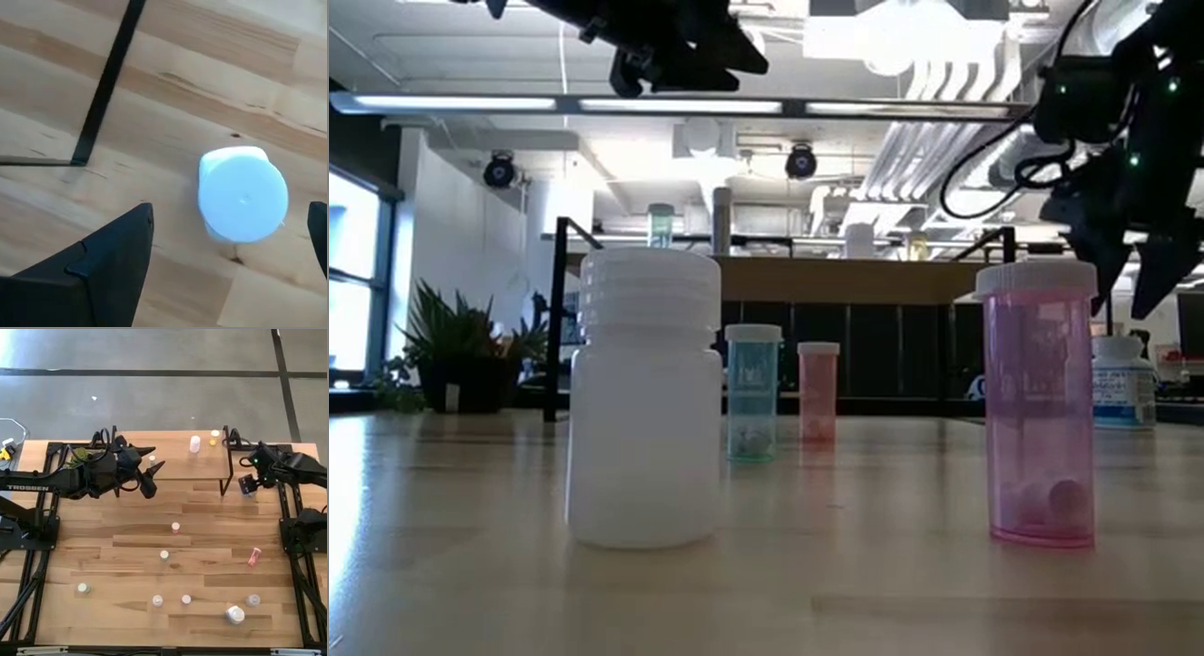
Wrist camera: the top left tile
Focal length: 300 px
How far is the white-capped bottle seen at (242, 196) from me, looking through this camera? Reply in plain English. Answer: Estimated at 12.6 cm.
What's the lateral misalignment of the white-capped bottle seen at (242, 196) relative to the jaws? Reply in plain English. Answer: Roughly 0.4 cm right for the white-capped bottle seen at (242, 196).
